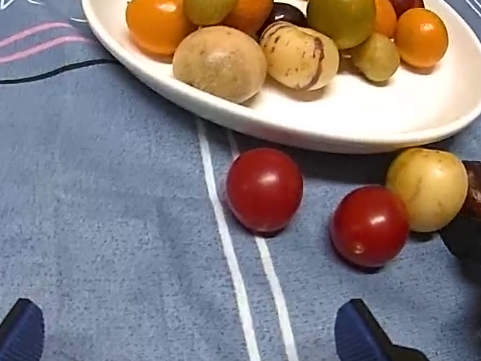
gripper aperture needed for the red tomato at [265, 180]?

About 2.9 cm

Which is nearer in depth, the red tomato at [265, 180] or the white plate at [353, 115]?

The red tomato

